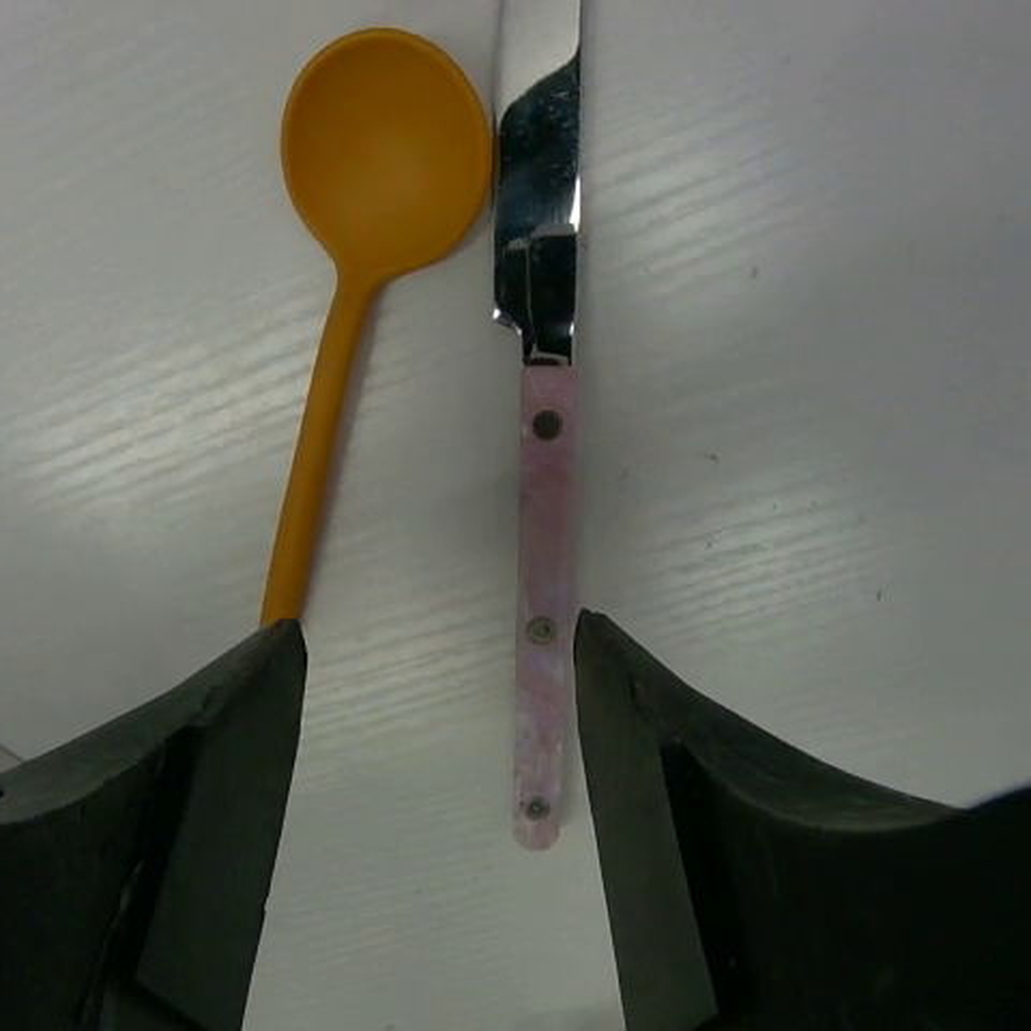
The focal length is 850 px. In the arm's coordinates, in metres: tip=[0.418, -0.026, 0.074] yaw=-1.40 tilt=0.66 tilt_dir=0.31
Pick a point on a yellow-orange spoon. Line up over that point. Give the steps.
Yellow-orange spoon: pixel (385, 123)
Where the gripper would land: (467, 561)
Error right in the image ≈ -0.014 m
Error up in the image ≈ 0.091 m
Image right, in the arm's axes = (cos(yaw), sin(yaw)) = (cos(-1.40), sin(-1.40)) = (0.170, -0.985)
Image up, in the arm's axes = (-sin(yaw), cos(yaw)) = (0.985, 0.170)
Move = error right * image right + error up * image up = -0.014 * (0.170, -0.985) + 0.091 * (0.985, 0.170) = (0.087, 0.029) m
Goal = tip + move = (0.418, -0.026) + (0.087, 0.029) = (0.505, 0.003) m
Distance to move = sqrt(0.087^2 + 0.029^2) = 0.092 m
Lined up before moving (within 0.02 m)? 0.092 >= 0.02, so no
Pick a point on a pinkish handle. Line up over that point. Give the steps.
Pinkish handle: pixel (546, 613)
Where the gripper would land: (467, 561)
Error right in the image ≈ 0.018 m
Error up in the image ≈ -0.010 m
Image right, in the arm's axes = (cos(yaw), sin(yaw)) = (cos(-1.40), sin(-1.40)) = (0.170, -0.985)
Image up, in the arm's axes = (-sin(yaw), cos(yaw)) = (0.985, 0.170)
Move = error right * image right + error up * image up = 0.018 * (0.170, -0.985) + (-0.010) * (0.985, 0.170) = (-0.007, -0.019) m
Goal = tip + move = (0.418, -0.026) + (-0.007, -0.019) = (0.411, -0.045) m
Distance to move = sqrt((-0.007)^2 + (-0.019)^2) = 0.02025 m
Lined up before moving (within 0.02 m)? 0.02025 >= 0.02, so no
